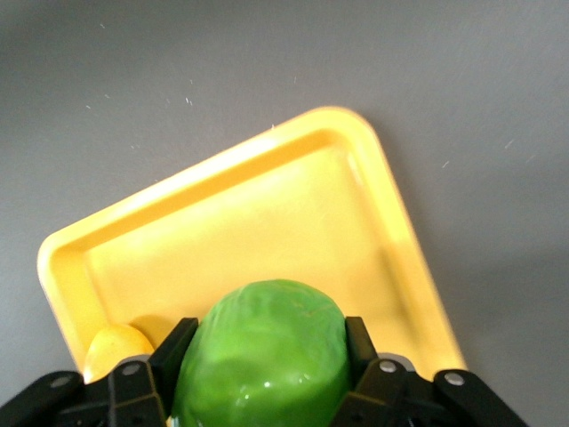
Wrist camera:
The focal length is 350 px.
In this image, the depth of pixel [368, 215] is roughly two hundred sixty millimetres.
Comparing how far pixel [443, 390] and pixel [184, 33] are from the camera, the nearer is pixel [443, 390].
The distance of pixel [443, 390] from pixel [184, 33] is about three hundred one millimetres.
Seen from the camera, pixel [187, 187] lies at a depth of two hundred seventy millimetres.
